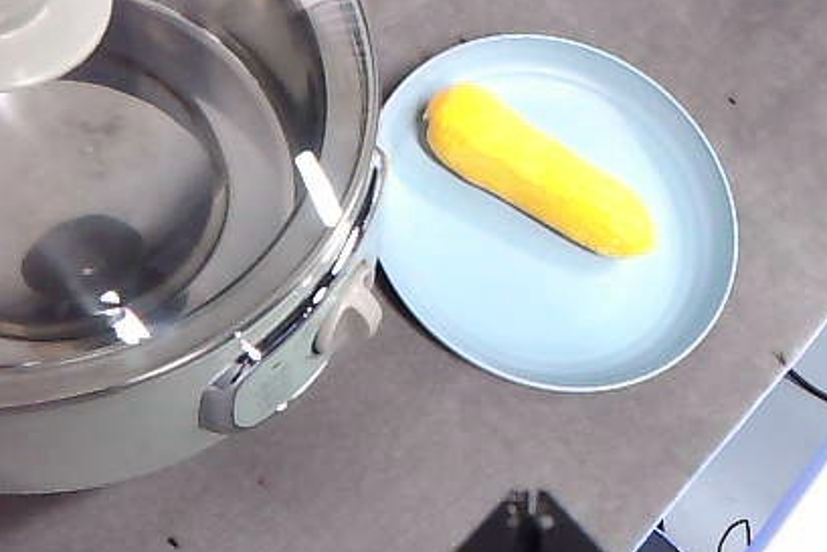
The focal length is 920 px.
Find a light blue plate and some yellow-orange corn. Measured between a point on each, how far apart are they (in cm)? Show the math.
Light blue plate: at (656, 306), depth ≈ 48.1 cm
Yellow-orange corn: at (534, 172), depth ≈ 45.6 cm
Gap in the image plane ≈ 9.2 cm
Depth gap = 48.1 − 45.6 = 2.5 cm
Straight-line distance = √(gap in the image plane² + depth gap²) = √(9.2² + 2.5²) = 9.5 cm
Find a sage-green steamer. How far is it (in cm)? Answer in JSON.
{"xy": [92, 445], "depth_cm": 30.9}
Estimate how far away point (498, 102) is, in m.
0.465
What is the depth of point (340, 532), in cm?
41.1
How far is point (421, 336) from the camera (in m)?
0.448
